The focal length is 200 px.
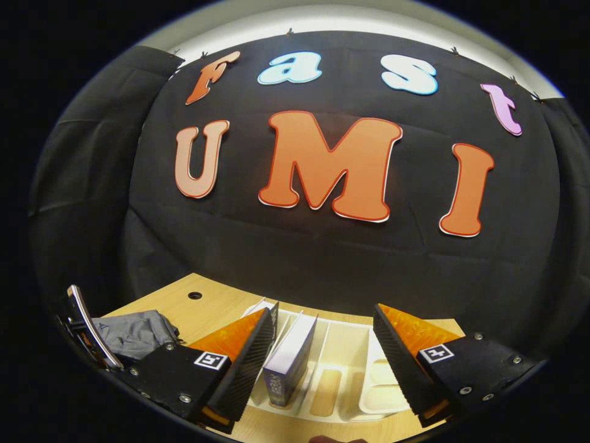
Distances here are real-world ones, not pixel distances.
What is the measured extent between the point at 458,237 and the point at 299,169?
1.611 feet

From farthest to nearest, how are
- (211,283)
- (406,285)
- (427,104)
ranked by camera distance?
(211,283) > (406,285) > (427,104)

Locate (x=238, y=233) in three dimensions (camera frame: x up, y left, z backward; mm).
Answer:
(-43, 185, -614)

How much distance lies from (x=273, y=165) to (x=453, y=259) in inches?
23.79

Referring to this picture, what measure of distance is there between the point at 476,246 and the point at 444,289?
0.186 metres

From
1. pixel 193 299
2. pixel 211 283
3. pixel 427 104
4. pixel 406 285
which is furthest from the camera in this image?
pixel 211 283

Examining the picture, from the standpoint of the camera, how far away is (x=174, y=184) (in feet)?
2.169

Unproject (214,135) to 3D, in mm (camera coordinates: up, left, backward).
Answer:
(325, 278, -560)

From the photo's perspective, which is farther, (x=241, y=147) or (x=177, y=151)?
(x=177, y=151)

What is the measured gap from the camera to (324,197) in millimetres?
492

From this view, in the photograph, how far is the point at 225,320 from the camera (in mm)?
509

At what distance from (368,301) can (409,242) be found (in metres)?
0.249

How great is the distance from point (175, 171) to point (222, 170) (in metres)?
0.256

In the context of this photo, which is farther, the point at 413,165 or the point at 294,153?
the point at 294,153

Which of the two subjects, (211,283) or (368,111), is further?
(211,283)

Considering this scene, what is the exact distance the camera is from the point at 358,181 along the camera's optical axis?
45.4cm

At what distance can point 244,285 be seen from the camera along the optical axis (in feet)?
2.217

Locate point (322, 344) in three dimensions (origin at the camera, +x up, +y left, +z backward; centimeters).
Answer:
(-28.2, -5.0, -31.9)

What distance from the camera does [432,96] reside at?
0.336 meters

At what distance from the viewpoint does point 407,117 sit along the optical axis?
1.243 feet

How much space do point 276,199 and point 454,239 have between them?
0.520 meters

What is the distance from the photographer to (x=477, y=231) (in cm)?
37.3

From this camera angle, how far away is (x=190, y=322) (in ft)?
1.503
